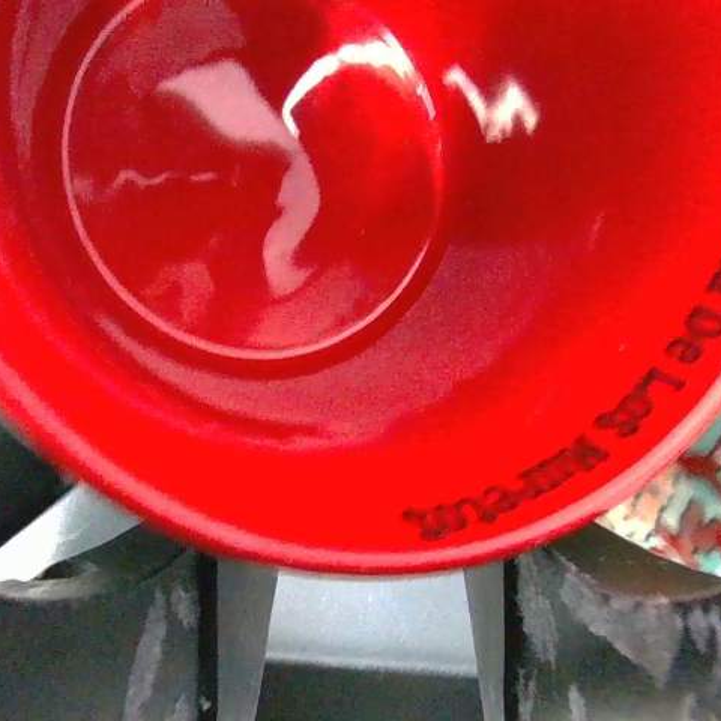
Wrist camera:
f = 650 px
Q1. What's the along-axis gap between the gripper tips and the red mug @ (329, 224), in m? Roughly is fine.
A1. 0.01 m

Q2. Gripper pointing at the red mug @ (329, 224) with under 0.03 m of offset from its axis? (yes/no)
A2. No

